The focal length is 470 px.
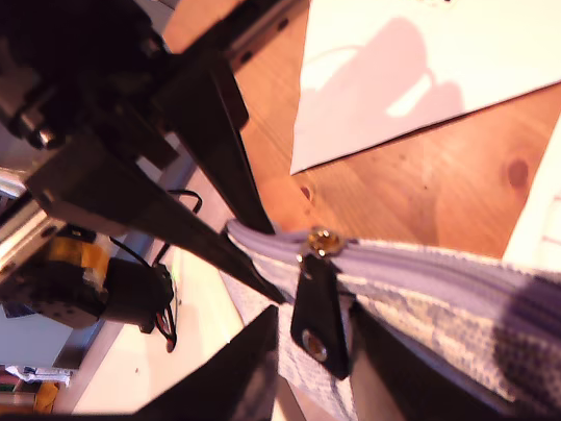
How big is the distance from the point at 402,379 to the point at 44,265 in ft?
1.26

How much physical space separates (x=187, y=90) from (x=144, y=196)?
3.8 cm

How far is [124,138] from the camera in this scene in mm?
168

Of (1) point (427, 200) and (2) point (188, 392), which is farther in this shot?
(1) point (427, 200)

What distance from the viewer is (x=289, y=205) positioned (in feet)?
1.33

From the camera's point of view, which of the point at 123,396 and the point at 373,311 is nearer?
the point at 373,311

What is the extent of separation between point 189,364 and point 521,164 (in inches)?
13.22

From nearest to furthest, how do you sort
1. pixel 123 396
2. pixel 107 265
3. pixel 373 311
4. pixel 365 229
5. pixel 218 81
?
pixel 373 311
pixel 218 81
pixel 365 229
pixel 107 265
pixel 123 396

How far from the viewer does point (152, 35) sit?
169mm

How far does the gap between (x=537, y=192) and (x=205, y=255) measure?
174 millimetres

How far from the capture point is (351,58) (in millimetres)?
398

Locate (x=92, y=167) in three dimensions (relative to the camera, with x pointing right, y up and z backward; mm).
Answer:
(-60, 14, -154)

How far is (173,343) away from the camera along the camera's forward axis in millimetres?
477

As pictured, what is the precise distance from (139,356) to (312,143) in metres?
0.32

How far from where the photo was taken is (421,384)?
86 millimetres

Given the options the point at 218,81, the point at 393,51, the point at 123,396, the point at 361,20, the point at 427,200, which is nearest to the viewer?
the point at 218,81

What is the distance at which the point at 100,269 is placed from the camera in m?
0.44

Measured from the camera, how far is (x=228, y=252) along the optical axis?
163mm

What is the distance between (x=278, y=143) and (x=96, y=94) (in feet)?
0.97

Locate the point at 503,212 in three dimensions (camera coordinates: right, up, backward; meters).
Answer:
(0.119, -0.001, -0.247)

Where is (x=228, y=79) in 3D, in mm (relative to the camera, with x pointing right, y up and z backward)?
(-18, 45, -166)

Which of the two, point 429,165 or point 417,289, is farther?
point 429,165

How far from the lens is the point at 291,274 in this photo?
0.14m
